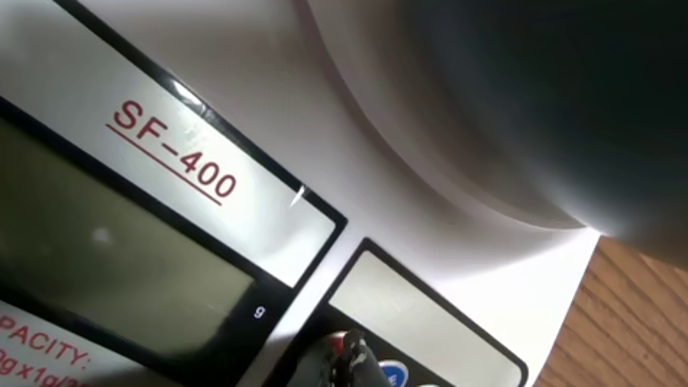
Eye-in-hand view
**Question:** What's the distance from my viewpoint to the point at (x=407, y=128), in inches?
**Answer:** 3.7 in

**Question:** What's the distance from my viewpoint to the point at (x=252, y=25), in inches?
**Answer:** 3.2 in

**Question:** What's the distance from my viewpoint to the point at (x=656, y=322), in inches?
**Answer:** 8.1 in

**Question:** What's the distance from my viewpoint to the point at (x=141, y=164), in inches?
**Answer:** 3.0 in

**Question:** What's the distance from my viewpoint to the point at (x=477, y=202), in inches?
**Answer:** 4.3 in

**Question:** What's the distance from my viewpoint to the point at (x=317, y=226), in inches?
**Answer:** 3.6 in

